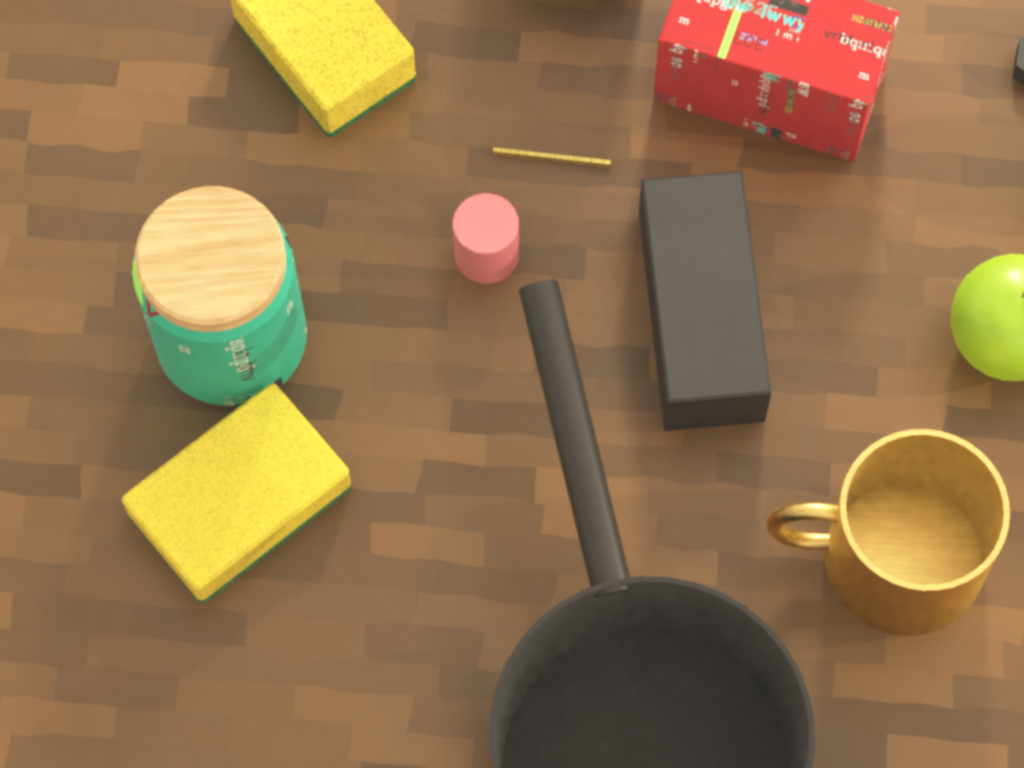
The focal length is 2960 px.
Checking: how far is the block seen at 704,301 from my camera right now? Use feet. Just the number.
5.5
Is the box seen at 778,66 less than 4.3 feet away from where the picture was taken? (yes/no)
no
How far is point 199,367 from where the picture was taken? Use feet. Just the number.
5.4
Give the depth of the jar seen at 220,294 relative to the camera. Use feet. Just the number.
5.2
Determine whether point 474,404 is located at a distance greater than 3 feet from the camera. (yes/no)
yes
